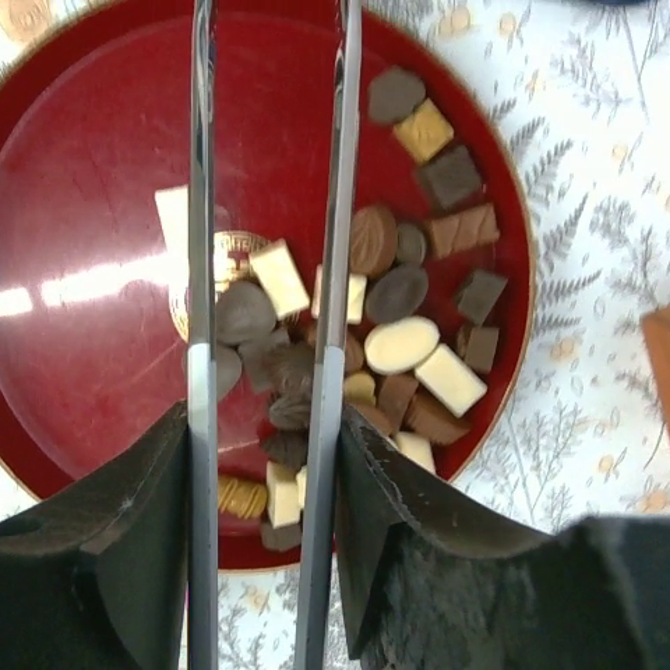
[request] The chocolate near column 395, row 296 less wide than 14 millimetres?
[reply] No
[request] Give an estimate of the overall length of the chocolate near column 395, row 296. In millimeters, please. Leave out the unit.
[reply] 36
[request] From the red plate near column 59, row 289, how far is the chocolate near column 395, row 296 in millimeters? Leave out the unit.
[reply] 177
